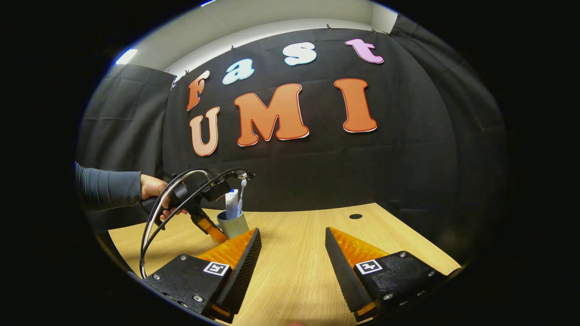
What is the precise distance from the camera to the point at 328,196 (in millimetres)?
653

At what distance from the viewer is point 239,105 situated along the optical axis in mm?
702

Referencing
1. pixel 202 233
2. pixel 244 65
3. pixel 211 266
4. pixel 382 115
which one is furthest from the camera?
pixel 244 65

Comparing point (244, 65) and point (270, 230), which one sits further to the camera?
point (244, 65)

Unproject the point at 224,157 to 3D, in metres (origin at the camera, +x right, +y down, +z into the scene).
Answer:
(-0.369, -0.035, 0.765)

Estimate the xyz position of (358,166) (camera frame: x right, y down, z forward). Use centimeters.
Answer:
(30.3, 1.6, 59.4)

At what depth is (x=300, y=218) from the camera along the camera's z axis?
23.96 inches

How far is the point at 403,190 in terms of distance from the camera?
542 millimetres

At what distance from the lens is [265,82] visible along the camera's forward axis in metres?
0.66

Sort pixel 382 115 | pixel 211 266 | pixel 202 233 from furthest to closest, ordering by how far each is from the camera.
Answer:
pixel 382 115
pixel 202 233
pixel 211 266

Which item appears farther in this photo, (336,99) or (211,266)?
(336,99)

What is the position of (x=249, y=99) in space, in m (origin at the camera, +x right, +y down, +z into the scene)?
(-0.210, -0.381, 0.683)

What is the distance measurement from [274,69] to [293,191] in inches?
29.18

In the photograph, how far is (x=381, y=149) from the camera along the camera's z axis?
1.820 feet

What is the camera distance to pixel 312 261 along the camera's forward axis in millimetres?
278

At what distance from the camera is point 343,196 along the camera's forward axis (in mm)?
633

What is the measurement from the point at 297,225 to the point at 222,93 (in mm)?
908

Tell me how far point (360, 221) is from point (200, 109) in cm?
114.0

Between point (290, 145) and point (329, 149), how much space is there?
17.6 centimetres

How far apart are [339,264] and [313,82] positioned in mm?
741

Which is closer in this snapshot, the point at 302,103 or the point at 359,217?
the point at 359,217

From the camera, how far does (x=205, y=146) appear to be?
2.623 feet

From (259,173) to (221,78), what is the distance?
752mm
